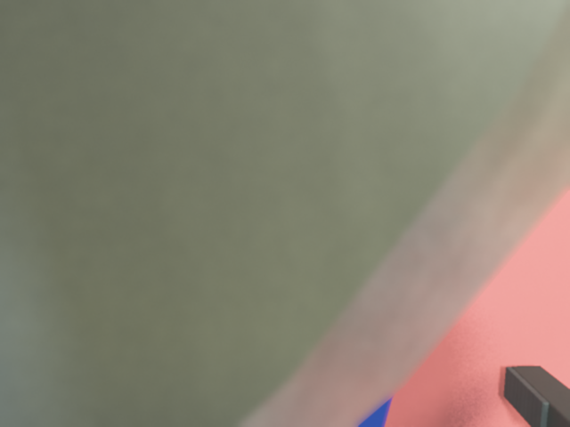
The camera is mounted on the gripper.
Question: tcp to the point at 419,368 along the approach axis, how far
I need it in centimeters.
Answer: ~0.6 centimeters.

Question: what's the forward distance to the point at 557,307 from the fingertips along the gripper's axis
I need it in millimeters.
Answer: ~5 millimeters.

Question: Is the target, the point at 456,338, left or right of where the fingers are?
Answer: Right.

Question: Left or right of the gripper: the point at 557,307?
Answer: Right.

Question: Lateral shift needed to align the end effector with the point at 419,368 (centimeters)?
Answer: 3.1 centimeters right.

